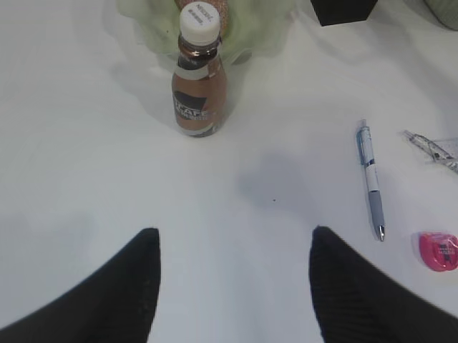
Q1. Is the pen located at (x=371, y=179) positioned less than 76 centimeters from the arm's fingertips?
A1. Yep.

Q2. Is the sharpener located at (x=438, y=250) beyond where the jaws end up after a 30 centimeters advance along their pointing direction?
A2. Nope.

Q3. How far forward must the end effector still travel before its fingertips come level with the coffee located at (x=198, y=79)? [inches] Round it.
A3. 9 inches along the approach axis.

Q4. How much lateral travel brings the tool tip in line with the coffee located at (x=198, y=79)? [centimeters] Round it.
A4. Estimate: 3 centimeters left.

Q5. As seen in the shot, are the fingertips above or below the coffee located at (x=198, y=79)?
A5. The fingertips appear below the coffee located at (x=198, y=79) in the shot.

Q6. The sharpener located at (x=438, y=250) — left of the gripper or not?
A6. Nope.

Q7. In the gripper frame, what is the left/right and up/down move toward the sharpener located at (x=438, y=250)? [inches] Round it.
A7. Shift 8 inches right and 6 inches down.

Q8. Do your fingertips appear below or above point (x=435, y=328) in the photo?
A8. The fingertips appear above point (x=435, y=328) in the photo.

